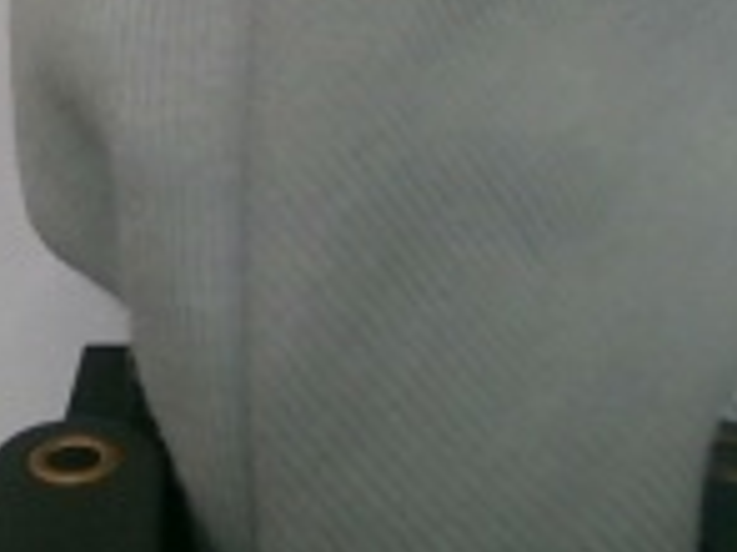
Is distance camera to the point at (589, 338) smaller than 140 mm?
yes

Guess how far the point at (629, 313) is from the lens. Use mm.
68

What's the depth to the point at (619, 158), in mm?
66

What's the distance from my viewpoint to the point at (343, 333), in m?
0.067

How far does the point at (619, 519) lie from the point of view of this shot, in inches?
2.8

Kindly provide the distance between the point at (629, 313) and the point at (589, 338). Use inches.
0.1

